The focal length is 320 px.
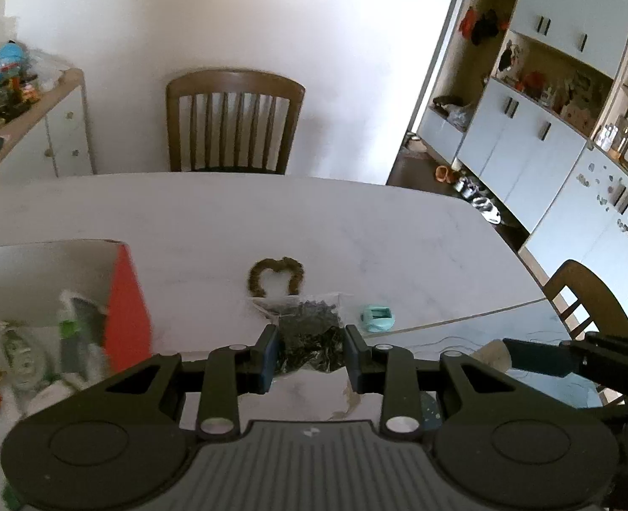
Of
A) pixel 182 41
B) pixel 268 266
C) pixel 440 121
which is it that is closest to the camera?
pixel 268 266

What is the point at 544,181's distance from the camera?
64.47 inches

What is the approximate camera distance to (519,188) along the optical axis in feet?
6.073

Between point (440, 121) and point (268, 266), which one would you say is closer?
point (268, 266)

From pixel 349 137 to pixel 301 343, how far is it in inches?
47.62

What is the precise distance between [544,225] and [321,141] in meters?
1.588

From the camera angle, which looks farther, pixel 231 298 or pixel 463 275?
pixel 463 275

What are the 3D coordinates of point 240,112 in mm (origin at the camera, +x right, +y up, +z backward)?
(-245, 479, -967)

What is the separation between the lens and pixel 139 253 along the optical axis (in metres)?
0.329

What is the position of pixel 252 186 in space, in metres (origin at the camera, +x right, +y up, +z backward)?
(-0.092, 0.104, -0.464)

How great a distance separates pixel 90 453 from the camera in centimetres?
4.0

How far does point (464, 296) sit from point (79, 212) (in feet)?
1.803

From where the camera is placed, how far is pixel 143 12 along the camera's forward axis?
652 millimetres

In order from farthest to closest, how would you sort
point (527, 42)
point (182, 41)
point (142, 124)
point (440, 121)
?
point (440, 121)
point (527, 42)
point (142, 124)
point (182, 41)

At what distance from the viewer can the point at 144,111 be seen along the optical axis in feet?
2.942

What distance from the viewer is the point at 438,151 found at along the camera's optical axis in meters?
2.610

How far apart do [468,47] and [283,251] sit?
120.46 inches

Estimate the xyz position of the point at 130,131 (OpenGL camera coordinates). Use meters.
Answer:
(-0.653, 0.444, -0.929)

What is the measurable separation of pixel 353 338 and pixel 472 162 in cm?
260.4

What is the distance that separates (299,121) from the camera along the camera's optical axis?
44.05 inches

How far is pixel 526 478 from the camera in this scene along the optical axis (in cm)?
3.6

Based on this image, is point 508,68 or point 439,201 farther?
point 508,68

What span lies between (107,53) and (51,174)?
44.2 cm
